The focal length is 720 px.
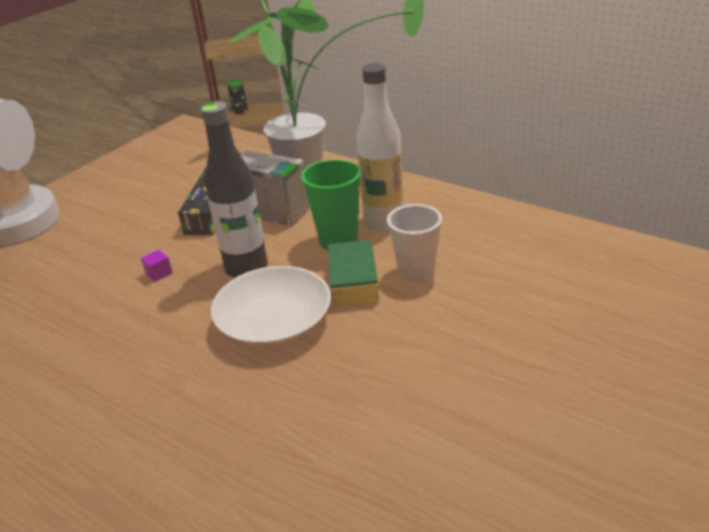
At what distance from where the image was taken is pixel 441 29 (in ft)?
4.39

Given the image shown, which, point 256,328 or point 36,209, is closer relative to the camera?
point 256,328

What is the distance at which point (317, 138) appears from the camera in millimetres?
1119

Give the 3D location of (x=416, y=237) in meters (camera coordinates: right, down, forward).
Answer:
(0.075, -0.034, 0.881)

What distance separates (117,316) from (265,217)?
0.26 m

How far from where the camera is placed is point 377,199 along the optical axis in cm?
100.2

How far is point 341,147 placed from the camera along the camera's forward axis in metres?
1.65

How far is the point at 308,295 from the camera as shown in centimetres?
90.8

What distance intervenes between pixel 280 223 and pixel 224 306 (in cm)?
21.6

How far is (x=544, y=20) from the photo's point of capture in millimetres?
1214

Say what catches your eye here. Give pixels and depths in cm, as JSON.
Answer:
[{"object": "cup", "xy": [415, 245], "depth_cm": 88.9}, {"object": "bottle", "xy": [231, 197], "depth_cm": 89.6}, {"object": "sponge", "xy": [352, 273], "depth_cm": 89.7}]

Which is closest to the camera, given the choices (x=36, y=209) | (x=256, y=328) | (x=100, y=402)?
(x=100, y=402)

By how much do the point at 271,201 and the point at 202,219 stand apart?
0.10 m

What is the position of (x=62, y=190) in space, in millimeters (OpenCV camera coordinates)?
(-482, -126, 1211)

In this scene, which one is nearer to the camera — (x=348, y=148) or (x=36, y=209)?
(x=36, y=209)

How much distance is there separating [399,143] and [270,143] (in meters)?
0.25

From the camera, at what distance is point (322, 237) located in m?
0.99

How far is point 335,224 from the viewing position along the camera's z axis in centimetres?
96.8
